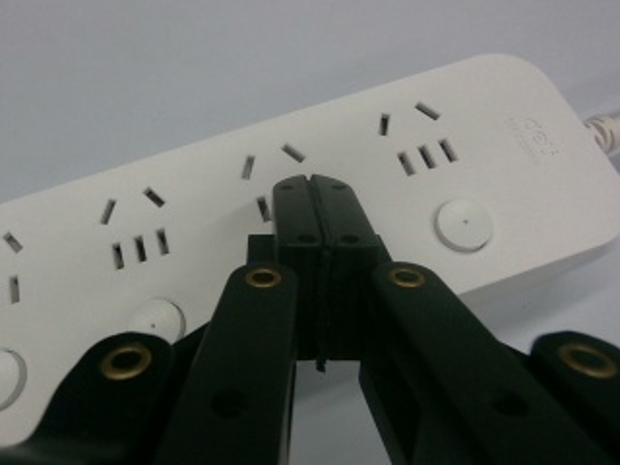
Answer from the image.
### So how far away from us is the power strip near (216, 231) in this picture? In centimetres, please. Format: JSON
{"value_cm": 11.4}

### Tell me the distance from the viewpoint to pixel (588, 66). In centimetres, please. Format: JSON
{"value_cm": 17.4}

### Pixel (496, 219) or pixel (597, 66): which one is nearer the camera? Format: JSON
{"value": "pixel (496, 219)"}

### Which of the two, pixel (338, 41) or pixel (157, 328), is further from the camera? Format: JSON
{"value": "pixel (338, 41)"}

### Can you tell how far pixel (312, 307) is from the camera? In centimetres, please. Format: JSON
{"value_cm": 8.6}

